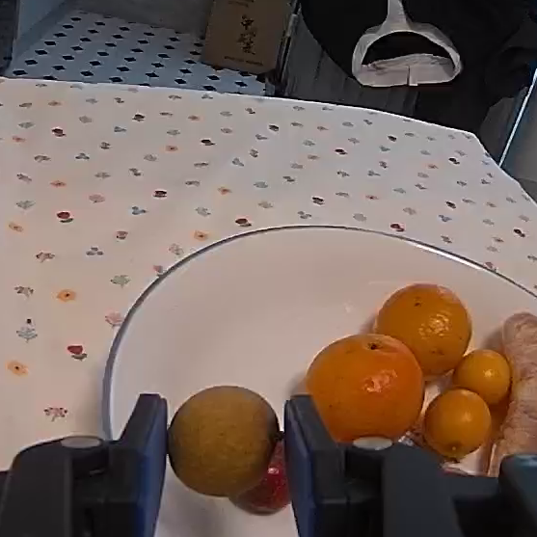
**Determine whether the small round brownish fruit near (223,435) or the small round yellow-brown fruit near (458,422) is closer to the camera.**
The small round brownish fruit

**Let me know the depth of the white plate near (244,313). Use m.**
0.262 m

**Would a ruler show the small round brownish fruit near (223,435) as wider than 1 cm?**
Yep

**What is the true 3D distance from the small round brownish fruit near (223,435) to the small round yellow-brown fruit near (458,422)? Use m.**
0.135 m

